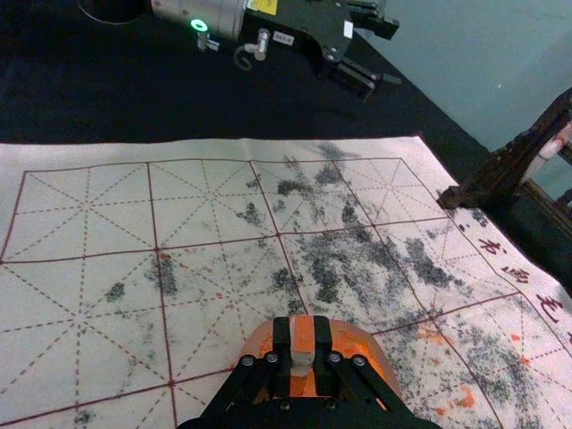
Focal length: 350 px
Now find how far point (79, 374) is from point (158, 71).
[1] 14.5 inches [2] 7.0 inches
1
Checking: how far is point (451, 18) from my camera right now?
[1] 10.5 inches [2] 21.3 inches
2
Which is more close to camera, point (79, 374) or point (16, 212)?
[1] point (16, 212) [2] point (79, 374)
2
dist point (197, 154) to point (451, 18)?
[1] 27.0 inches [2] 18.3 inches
2
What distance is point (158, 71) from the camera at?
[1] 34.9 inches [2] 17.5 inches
2
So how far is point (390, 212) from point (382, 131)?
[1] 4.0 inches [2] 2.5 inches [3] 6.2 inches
3
